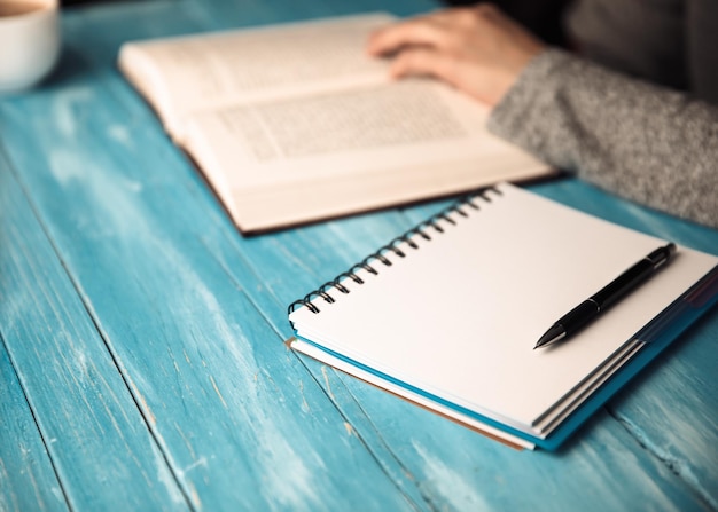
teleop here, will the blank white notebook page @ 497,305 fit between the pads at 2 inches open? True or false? False
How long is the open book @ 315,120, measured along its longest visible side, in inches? 11.4
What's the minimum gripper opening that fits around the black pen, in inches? 0.4
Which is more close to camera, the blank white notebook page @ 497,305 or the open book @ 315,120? blank white notebook page
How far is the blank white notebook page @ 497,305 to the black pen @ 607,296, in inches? 2.3
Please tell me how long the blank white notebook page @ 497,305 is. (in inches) 8.7
